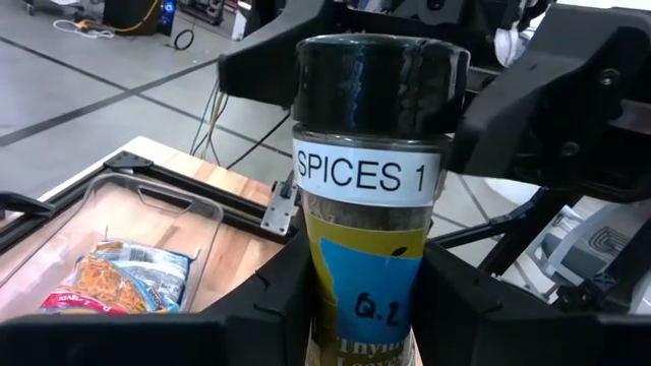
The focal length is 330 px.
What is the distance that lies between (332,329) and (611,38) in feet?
0.369

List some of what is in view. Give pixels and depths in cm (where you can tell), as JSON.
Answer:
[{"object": "snack packet", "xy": [122, 280], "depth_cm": 36.2}, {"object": "spice jar", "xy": [366, 202], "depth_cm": 7.0}, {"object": "clear tray", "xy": [193, 219]}]

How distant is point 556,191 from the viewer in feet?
1.768

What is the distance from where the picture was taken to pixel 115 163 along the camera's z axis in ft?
1.932

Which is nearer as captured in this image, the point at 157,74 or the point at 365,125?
the point at 365,125

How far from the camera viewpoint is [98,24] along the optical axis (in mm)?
3726

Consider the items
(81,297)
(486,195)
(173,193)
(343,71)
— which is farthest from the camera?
(486,195)

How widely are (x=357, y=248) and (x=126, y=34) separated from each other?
485.2 centimetres

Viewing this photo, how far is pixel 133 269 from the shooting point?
41.3cm

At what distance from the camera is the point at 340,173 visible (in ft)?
0.228

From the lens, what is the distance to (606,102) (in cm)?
10.0

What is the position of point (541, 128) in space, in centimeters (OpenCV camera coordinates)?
(7.2, -2.0, 11.1)

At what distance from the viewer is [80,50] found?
3.049 m

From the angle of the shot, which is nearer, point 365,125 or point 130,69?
point 365,125

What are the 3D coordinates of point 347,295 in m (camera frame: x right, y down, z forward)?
(0.004, 0.026, 0.077)

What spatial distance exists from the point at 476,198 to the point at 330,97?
390.1 centimetres

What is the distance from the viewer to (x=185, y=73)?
140.41 inches

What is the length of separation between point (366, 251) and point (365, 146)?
0.077ft
